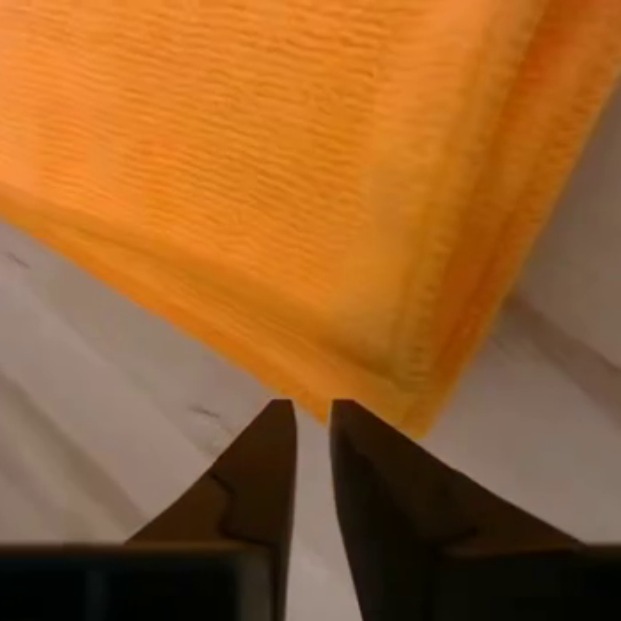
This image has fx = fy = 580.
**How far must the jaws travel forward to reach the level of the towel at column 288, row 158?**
roughly 2 cm

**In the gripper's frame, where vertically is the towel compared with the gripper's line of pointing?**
up by 5 cm

